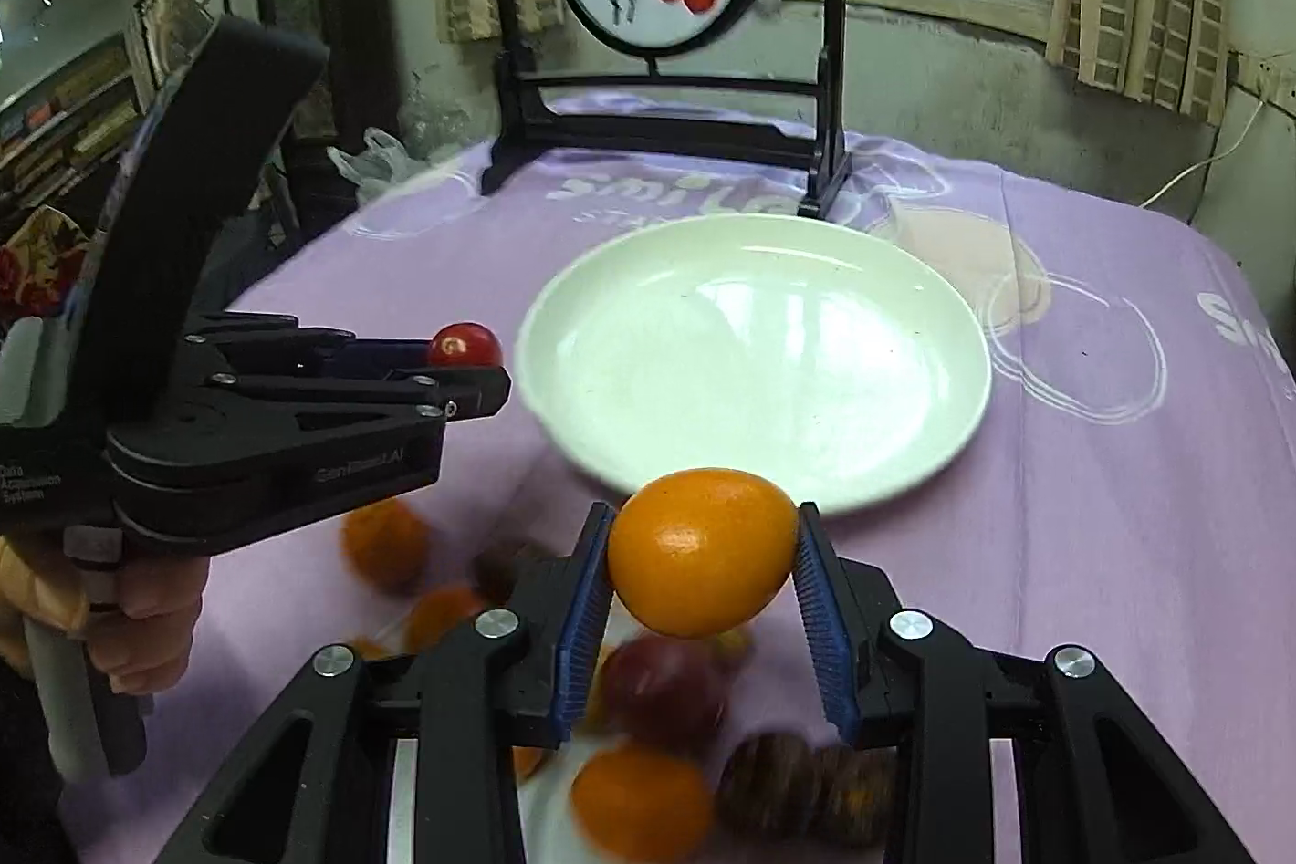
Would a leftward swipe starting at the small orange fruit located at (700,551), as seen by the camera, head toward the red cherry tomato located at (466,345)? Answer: yes
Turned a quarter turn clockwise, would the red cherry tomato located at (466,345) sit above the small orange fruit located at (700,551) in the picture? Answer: yes
